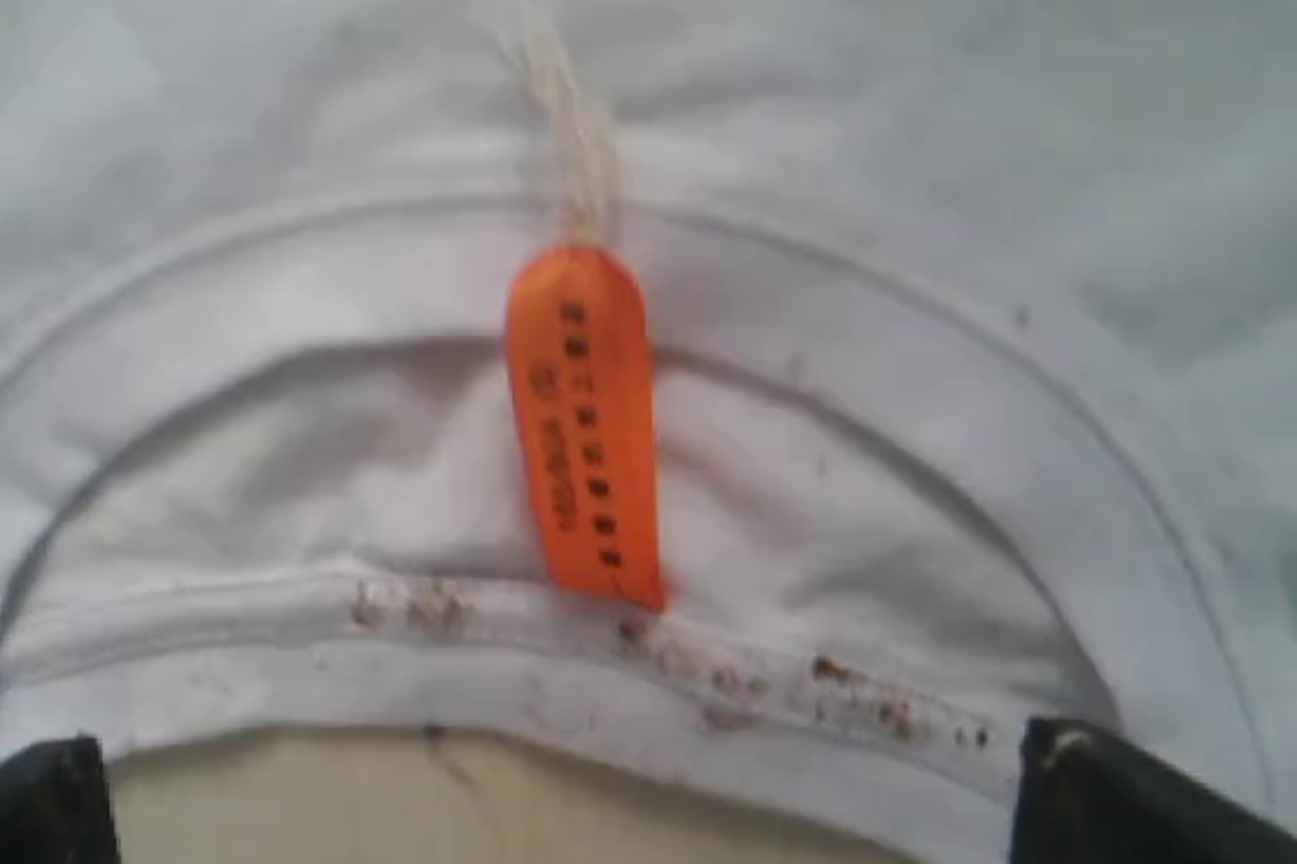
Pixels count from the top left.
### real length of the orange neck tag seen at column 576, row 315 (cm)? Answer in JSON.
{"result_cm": 4}

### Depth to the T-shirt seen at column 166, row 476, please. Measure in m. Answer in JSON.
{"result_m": 0.16}

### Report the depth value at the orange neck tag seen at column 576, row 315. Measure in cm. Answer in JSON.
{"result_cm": 13}

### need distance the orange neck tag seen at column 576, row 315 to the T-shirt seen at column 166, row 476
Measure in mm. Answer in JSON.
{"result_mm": 68}

